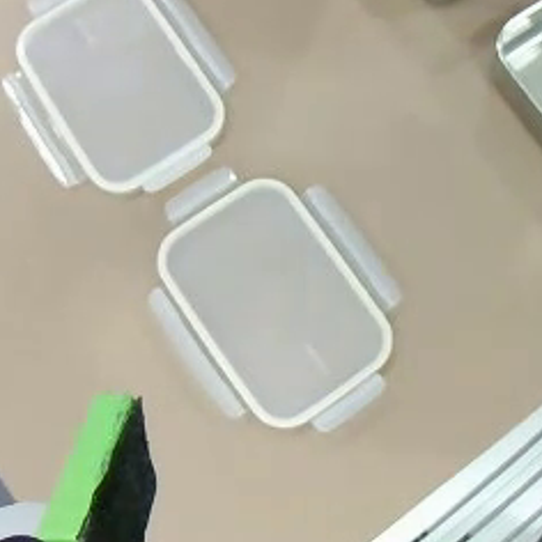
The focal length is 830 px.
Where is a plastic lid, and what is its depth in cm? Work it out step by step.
Position in the image: (118, 83)
Edges: (56, 128), (183, 41)
Size in the image = √((183 − 56)² + (128 − 41)²) = 154 px
Actual size ≈ 13.5 cm
Depth = focal length × actual size / size in the image = 830 × 13.5 / 154 = 72.8 cm
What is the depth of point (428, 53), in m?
0.751
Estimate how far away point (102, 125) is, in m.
0.683
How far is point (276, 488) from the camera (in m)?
0.622
